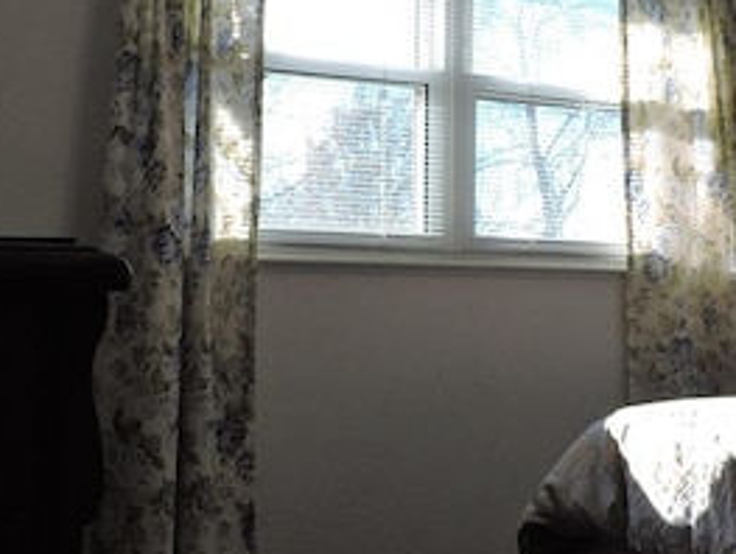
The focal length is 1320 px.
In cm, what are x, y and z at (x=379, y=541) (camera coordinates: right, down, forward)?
(4, 76, 383)

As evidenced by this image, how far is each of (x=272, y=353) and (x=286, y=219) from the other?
0.38m

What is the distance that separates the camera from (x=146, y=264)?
3.43 m

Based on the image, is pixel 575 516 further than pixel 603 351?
No

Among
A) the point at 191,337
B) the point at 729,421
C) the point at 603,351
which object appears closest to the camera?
the point at 729,421

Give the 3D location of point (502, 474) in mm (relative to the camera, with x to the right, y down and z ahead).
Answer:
(408, 594, 3993)

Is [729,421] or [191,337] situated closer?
[729,421]

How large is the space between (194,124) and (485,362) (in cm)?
114

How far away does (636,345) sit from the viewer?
162 inches

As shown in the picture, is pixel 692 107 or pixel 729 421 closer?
pixel 729 421

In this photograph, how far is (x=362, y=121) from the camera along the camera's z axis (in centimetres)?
391

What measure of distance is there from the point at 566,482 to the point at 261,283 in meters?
1.22

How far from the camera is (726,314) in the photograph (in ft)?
13.8

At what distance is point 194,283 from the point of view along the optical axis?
3.51 metres

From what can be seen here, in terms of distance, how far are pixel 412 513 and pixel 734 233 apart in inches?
55.1

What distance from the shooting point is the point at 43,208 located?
3481 millimetres

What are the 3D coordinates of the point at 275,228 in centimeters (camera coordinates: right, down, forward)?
(-26, -14, 376)

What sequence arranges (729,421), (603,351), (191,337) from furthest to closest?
1. (603,351)
2. (191,337)
3. (729,421)

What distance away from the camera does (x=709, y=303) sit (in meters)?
4.21

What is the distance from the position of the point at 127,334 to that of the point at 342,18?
1.16 metres

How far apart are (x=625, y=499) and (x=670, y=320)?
155 cm

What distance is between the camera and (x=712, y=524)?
240cm

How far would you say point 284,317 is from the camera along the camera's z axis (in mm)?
3731
